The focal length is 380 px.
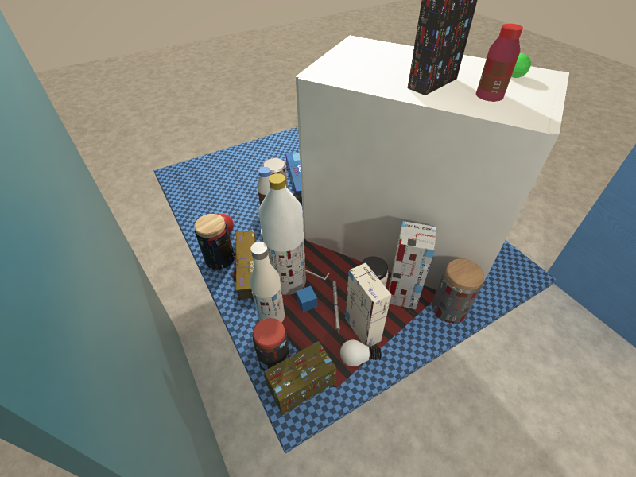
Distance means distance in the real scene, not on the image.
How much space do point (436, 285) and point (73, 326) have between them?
0.72 meters

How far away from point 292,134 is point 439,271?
798mm

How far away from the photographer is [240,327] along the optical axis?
0.84 meters

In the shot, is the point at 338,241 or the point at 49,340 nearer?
the point at 49,340

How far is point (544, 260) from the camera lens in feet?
7.00

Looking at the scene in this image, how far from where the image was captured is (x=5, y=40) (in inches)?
29.58

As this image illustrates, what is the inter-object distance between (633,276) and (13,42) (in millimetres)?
2289

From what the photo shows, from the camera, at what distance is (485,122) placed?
0.59m

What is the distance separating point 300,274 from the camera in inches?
33.99

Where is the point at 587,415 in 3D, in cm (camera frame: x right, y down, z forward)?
(111.5, 73.3, 155.4)

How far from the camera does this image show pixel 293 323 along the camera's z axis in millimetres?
842

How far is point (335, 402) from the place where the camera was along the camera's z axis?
28.42 inches

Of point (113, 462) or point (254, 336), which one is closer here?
point (113, 462)

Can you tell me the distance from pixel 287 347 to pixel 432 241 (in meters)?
0.35

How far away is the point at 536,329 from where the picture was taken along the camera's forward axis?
6.005 feet

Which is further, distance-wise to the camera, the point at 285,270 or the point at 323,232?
the point at 323,232

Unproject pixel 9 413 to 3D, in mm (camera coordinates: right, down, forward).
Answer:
(-212, 120, 258)

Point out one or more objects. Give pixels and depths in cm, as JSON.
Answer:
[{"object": "box", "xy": [366, 304], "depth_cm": 70.4}, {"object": "ball", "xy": [521, 66], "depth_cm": 66.2}, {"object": "block", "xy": [306, 299], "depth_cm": 84.2}, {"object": "bottle", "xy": [500, 63], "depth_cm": 58.6}]
